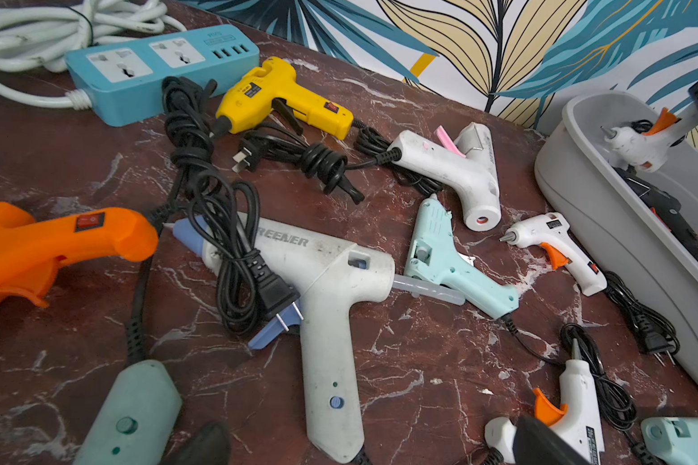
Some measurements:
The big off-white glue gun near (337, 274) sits 13.7 centimeters from the gripper's fingertips.
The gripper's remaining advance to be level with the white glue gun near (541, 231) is 27.8 centimeters.
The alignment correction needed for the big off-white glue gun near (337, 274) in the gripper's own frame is 2.5 centimeters to the left and 2.2 centimeters down.
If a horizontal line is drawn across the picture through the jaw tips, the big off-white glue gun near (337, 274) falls above it.
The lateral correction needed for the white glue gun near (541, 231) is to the right.
